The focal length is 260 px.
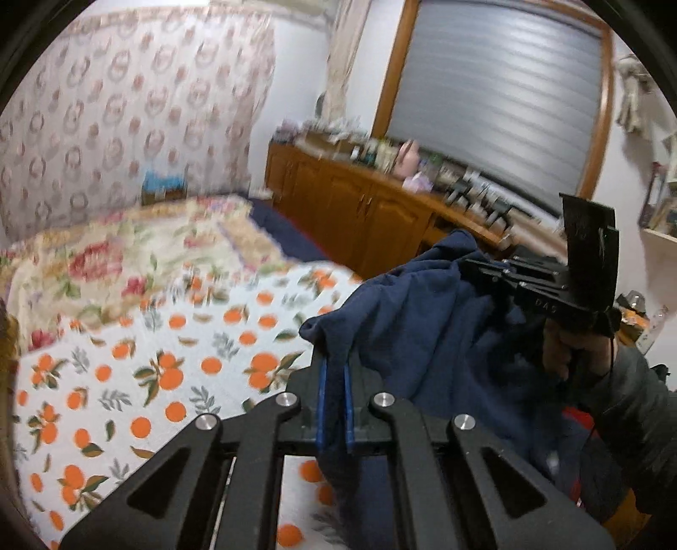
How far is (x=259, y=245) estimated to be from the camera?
0.962 m

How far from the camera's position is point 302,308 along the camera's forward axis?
0.329 metres

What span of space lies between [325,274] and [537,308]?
29.9 centimetres

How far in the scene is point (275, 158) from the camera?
6.366ft

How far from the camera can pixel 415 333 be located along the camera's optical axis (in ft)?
0.533

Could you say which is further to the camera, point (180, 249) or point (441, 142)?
point (441, 142)

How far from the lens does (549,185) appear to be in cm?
100.0

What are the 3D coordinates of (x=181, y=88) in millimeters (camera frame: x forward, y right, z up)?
(1170, -1063, 1330)

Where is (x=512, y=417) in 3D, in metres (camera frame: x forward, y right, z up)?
(0.143, 0.134, -0.104)

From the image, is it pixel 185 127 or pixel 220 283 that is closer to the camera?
pixel 220 283

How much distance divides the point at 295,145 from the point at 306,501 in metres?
1.996

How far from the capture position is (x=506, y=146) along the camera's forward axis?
1119mm

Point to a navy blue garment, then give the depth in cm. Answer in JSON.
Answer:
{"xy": [423, 322], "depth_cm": 16.9}

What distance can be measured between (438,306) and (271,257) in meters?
0.797

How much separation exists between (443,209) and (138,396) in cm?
126.3

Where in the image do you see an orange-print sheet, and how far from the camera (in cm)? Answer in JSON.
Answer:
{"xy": [148, 381], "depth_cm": 18.9}

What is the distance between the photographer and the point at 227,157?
1728 mm

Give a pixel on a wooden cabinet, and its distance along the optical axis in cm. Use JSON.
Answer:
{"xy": [359, 212], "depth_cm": 146.6}

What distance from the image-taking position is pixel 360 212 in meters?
1.462

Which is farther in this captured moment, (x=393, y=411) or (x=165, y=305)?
(x=165, y=305)
